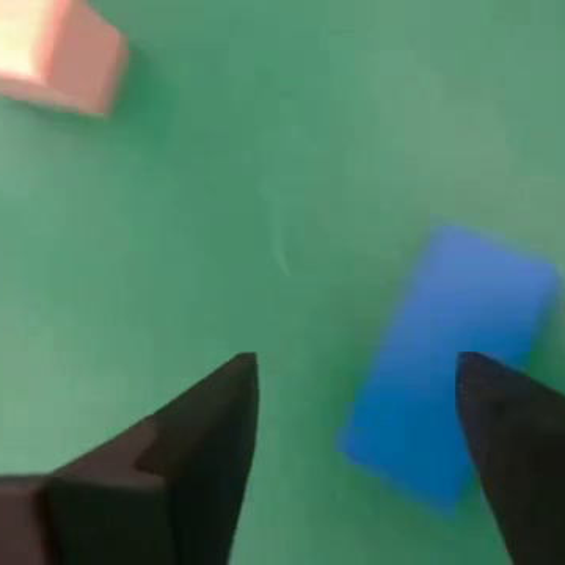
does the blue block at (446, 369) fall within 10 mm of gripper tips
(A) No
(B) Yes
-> (A) No
